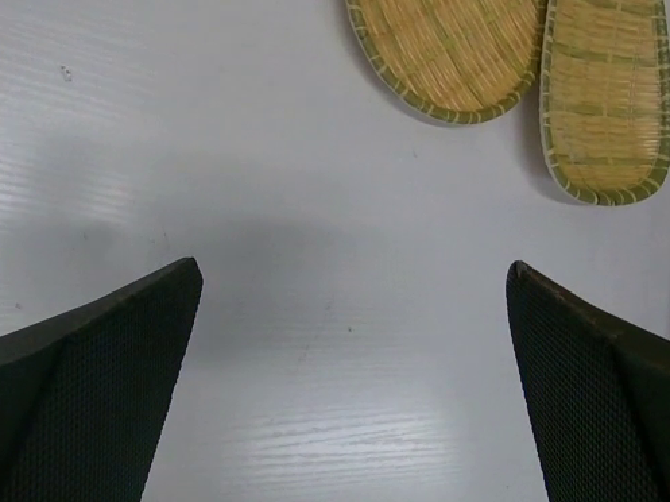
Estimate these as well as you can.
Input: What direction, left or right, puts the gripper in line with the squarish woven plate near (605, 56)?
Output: The side of the gripper that the squarish woven plate near (605, 56) is on is the right.
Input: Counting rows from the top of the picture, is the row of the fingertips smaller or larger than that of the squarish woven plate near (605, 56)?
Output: The row number is larger for the fingertips.
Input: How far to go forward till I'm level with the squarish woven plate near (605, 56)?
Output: In the gripper's forward direction, the gap from the tips to the squarish woven plate near (605, 56) measures 312 mm.
